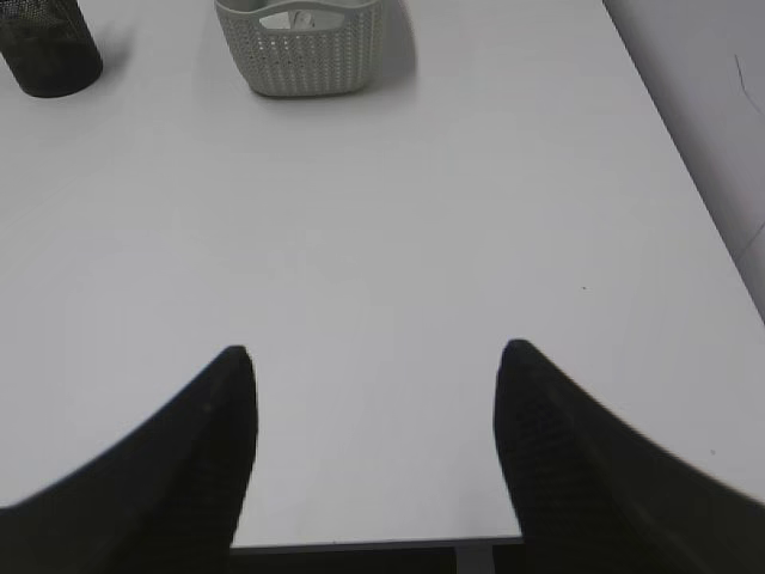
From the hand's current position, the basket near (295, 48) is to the left.
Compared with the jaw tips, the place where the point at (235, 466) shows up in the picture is lower.
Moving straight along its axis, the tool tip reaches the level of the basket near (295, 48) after 42.1 centimeters.
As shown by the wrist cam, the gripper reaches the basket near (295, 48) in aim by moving up.
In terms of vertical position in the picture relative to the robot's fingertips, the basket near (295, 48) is further up.
